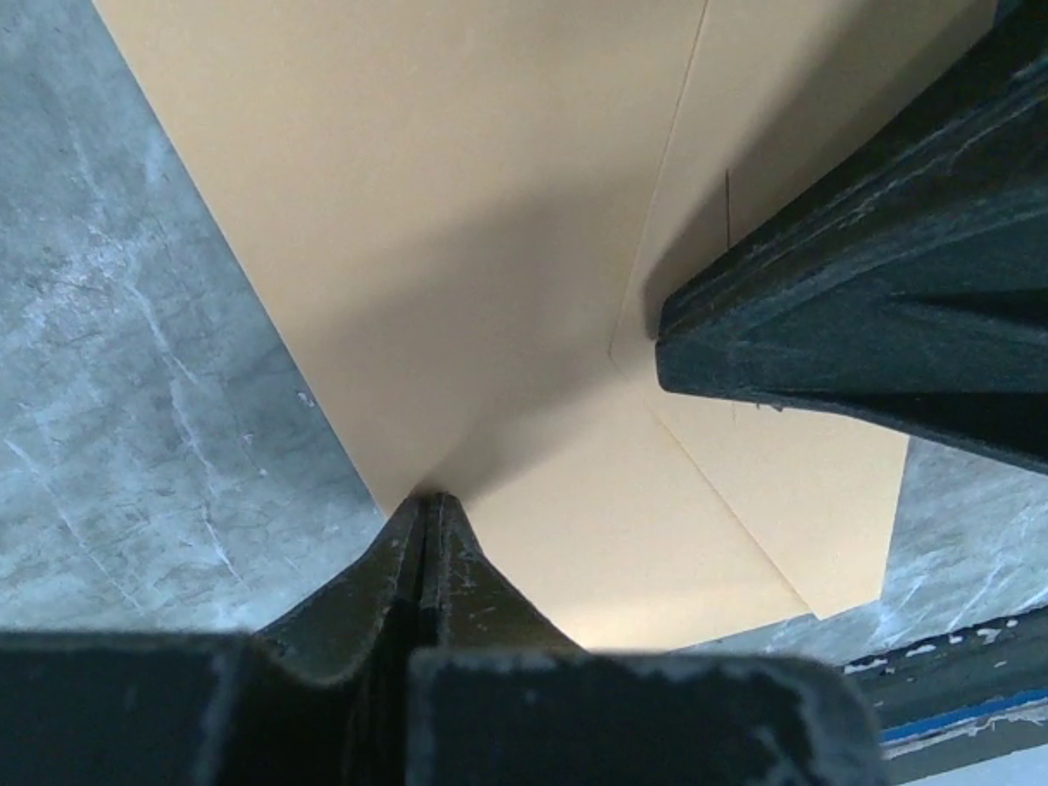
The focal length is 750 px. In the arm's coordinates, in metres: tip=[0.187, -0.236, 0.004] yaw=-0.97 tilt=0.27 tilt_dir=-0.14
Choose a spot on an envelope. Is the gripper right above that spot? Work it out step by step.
Envelope: at (481, 164)
Spot straight below the gripper: (430, 502)
Gap right in the image ≈ 0.008 m
Gap up in the image ≈ 0.070 m
Image right, in the arm's axes = (cos(yaw), sin(yaw)) = (cos(-0.97), sin(-0.97)) = (0.565, -0.825)
Image up, in the arm's axes = (-sin(yaw), cos(yaw)) = (0.825, 0.565)
Move = gap right × image right + gap up × image up = 0.008 × (0.565, -0.825) + 0.070 × (0.825, 0.565) = (0.062, 0.033) m
Goal = tip + move = (0.187, -0.236) + (0.062, 0.033) = (0.249, -0.203) m
Length of the move = √(0.062² + 0.033²) = 0.070 m
Lined up (within 0.02 m)? 0.070 ≥ 0.02, so no
